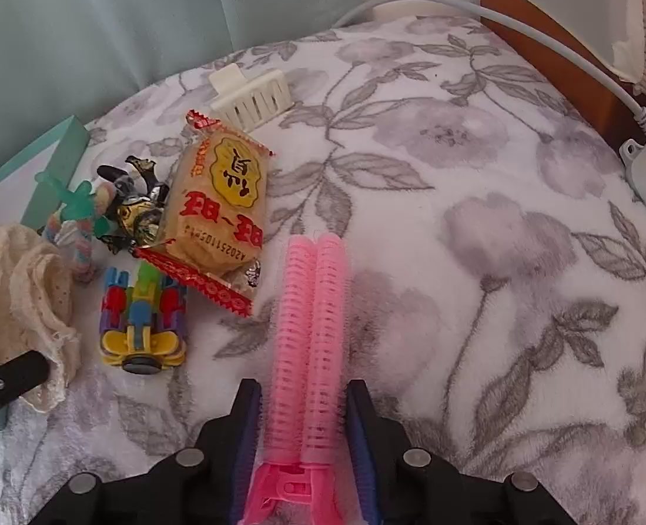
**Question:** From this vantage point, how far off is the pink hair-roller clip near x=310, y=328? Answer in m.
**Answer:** approx. 0.117 m

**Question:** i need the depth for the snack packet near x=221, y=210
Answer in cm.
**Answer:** approx. 14.6 cm

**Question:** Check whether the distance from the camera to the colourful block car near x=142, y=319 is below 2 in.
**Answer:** nope

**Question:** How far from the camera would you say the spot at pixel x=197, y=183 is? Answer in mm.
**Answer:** approx. 144 mm

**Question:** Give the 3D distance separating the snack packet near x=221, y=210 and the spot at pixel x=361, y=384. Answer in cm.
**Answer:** approx. 8.9 cm

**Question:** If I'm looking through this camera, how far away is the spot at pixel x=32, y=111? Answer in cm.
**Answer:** approx. 27.3 cm

